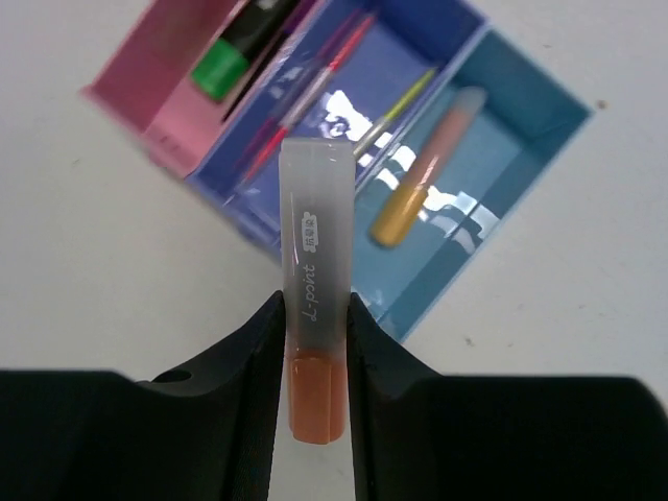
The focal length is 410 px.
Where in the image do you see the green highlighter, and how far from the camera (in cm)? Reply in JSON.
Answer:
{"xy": [224, 65], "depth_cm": 26.6}

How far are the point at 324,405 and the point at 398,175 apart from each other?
18.0 centimetres

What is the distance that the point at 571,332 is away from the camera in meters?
0.293

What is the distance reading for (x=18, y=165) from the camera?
29.7 centimetres

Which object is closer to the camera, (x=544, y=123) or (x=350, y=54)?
(x=544, y=123)

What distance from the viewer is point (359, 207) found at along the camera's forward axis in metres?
0.287

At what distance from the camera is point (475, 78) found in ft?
0.853

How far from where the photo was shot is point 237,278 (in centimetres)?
29.8

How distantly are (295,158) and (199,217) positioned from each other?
0.654ft

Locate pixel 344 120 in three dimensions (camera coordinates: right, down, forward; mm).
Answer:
(7, -94, 283)

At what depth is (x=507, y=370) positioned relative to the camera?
29.7 centimetres

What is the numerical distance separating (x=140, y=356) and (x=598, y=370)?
33.9 cm

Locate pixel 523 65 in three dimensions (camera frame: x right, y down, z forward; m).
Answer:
(0.102, -0.103, 0.217)

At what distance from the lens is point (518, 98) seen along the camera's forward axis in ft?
0.811

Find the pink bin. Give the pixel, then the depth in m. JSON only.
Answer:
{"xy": [157, 104], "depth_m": 0.275}

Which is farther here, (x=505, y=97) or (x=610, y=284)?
(x=610, y=284)

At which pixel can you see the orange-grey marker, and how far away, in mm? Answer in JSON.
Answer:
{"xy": [313, 282], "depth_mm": 132}

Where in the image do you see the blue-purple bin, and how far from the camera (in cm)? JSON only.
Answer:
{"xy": [418, 31], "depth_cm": 26.6}

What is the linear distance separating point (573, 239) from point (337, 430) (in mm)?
228

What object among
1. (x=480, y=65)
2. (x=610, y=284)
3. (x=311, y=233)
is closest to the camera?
(x=311, y=233)

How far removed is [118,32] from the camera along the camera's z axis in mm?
287

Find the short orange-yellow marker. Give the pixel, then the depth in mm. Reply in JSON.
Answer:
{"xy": [423, 172], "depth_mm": 274}
